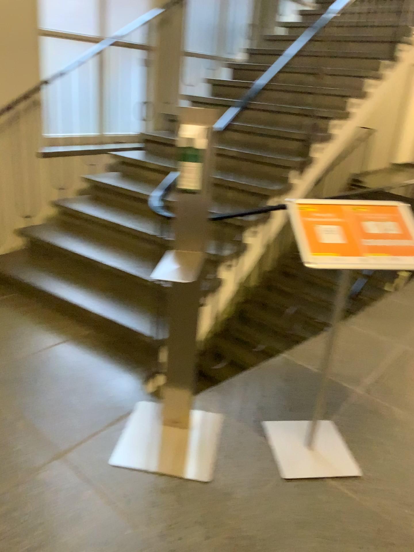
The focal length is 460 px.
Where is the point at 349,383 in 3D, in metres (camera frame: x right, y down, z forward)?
(0.77, 0.61, 2.46)

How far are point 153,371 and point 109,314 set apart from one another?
51 centimetres

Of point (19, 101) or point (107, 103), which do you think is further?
point (107, 103)

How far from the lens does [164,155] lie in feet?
13.2

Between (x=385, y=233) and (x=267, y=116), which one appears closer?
(x=385, y=233)

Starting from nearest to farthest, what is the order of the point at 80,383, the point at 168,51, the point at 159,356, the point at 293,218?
the point at 293,218
the point at 159,356
the point at 80,383
the point at 168,51

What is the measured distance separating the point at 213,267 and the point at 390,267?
3.23 ft

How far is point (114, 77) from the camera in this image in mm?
3865

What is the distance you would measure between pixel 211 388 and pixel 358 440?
2.40ft

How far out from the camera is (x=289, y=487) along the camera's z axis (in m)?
1.78

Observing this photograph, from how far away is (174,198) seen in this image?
1.68 m

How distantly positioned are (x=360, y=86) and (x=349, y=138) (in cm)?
53

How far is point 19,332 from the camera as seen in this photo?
8.75ft

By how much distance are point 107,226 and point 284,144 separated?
1561 millimetres

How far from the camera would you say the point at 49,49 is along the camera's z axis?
147 inches

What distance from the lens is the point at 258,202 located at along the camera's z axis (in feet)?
10.8

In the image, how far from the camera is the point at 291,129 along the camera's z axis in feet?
12.5

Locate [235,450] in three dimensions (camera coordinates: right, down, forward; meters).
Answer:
(0.12, 0.77, 1.94)

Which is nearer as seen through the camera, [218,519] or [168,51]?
[218,519]

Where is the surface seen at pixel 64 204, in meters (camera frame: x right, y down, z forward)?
(-1.12, -0.52, 3.62)

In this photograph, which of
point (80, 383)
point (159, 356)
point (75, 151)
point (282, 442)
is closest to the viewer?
point (282, 442)

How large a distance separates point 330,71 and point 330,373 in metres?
2.80

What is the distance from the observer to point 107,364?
8.05 ft
